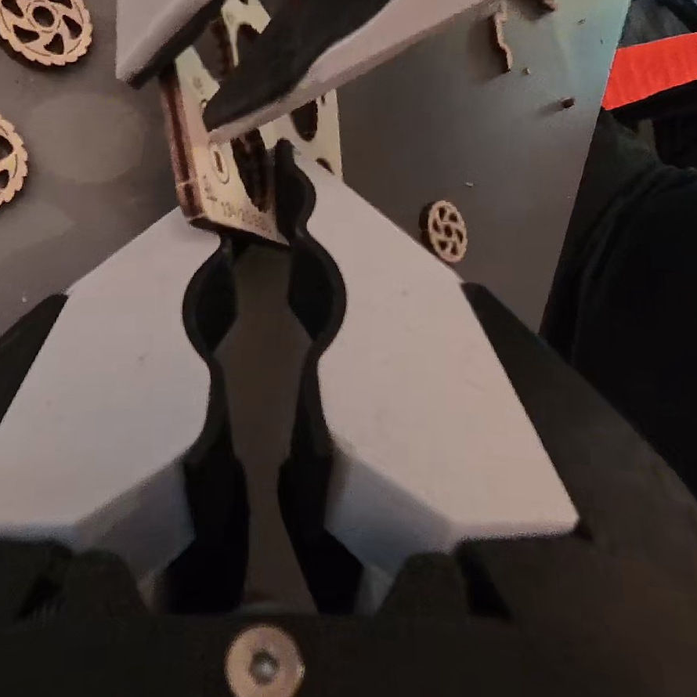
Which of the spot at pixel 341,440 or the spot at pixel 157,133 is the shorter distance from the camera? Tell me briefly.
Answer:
Going with the spot at pixel 341,440.
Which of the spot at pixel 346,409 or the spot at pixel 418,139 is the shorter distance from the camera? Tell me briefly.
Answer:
Going with the spot at pixel 346,409.
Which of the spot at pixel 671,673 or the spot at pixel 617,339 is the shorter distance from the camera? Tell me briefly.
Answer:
Going with the spot at pixel 671,673.
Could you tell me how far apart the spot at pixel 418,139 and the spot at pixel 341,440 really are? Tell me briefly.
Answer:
Roughly 16.3cm in a straight line.
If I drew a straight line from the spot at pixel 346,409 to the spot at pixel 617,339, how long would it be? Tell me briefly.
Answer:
My estimate is 23.5cm.
